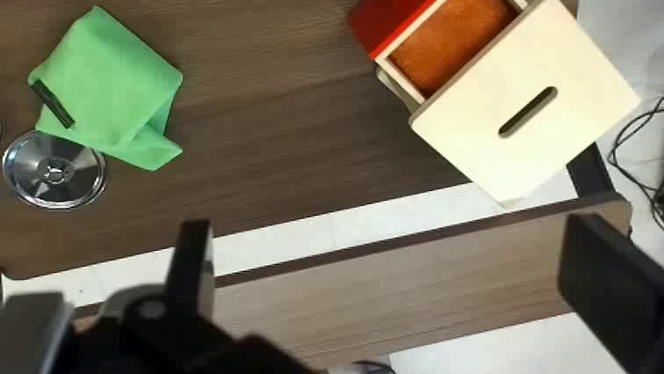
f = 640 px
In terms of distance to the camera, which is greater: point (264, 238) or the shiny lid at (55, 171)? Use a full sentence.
Given point (264, 238) and the shiny lid at (55, 171), the farther one from the lens is point (264, 238).
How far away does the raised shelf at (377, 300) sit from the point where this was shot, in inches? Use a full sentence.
Along the camera's viewing axis, the raised shelf at (377, 300) is 28.7 in out.
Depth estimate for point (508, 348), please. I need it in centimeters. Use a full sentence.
The estimated depth of point (508, 348) from the camera is 223.5 cm.
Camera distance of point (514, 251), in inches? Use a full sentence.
From the viewpoint of this photo, point (514, 251) is 28.6 in away.
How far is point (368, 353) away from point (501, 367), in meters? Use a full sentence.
A string stretched from point (368, 353) to point (501, 367) would measure 1.652 m.
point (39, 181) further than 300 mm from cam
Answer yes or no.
yes
